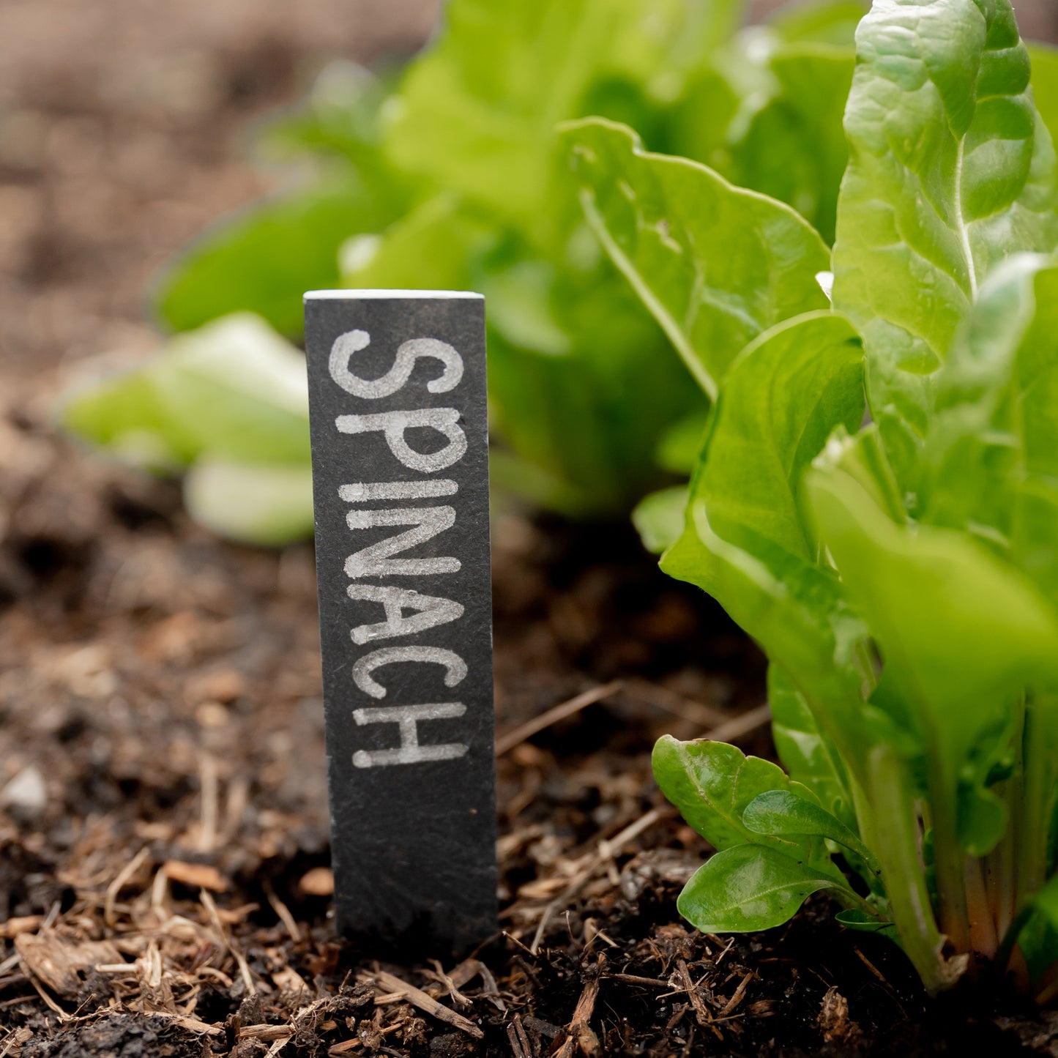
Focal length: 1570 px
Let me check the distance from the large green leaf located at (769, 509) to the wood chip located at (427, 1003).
7.8cm
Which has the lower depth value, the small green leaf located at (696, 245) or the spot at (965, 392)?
the spot at (965, 392)
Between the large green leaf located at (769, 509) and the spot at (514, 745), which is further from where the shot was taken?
the spot at (514, 745)
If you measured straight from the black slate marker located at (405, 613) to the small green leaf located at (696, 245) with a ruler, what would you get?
6.3cm
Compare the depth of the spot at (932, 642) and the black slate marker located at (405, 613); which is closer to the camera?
the spot at (932, 642)
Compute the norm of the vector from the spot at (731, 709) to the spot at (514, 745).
4.2cm
